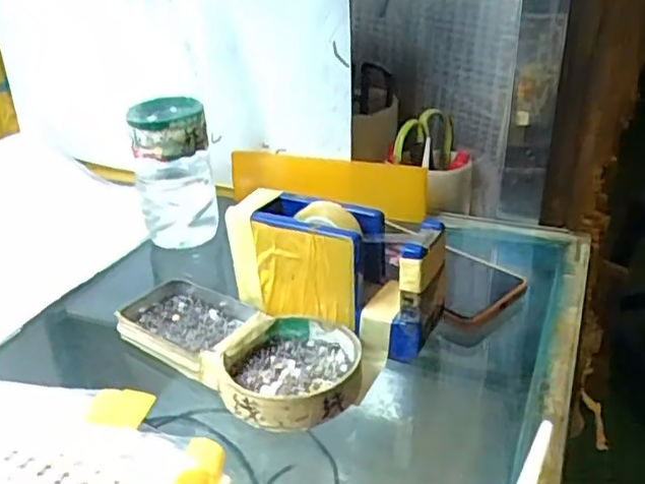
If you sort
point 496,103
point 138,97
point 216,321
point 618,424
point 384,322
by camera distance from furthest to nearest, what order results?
point 618,424 → point 138,97 → point 496,103 → point 216,321 → point 384,322

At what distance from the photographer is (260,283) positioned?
1.412ft

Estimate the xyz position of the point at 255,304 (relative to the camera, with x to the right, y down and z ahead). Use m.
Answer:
(-0.045, 0.042, 0.440)

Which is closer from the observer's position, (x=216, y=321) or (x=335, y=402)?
(x=335, y=402)

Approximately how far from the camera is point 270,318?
0.418 metres

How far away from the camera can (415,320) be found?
0.384m

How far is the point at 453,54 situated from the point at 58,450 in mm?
500

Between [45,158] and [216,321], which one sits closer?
[216,321]

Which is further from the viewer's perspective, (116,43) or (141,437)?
(116,43)

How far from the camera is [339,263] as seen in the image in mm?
398

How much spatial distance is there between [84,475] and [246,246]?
0.181 metres

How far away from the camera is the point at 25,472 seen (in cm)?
28.9

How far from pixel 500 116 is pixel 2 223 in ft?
1.691

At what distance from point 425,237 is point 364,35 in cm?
36.8

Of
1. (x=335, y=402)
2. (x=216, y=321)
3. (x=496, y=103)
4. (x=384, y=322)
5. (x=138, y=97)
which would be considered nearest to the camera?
(x=335, y=402)

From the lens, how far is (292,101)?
593mm

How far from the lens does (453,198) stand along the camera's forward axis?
61.9 cm

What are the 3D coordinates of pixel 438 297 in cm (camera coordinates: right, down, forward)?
(7.2, 3.4, 40.4)

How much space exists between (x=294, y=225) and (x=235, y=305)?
8.4 cm

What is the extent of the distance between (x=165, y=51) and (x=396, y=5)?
0.218 m

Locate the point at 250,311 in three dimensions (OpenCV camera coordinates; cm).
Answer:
(-4.9, 4.8, 44.9)

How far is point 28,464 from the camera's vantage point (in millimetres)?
293

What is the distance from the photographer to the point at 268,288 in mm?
427
